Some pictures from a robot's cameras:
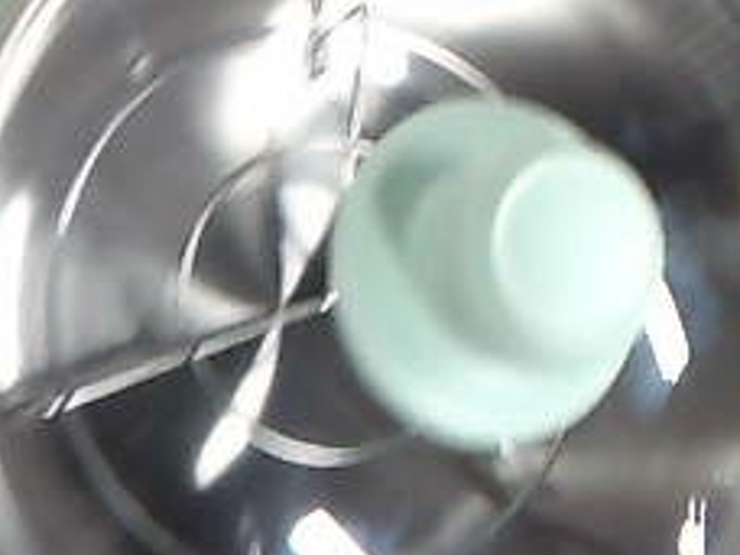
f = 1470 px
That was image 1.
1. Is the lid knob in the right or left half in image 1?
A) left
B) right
B
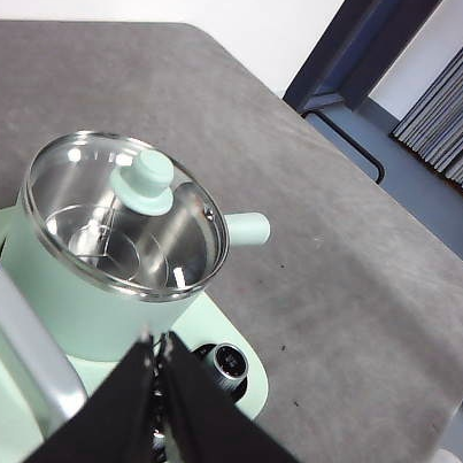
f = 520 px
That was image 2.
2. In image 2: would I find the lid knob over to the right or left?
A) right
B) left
B
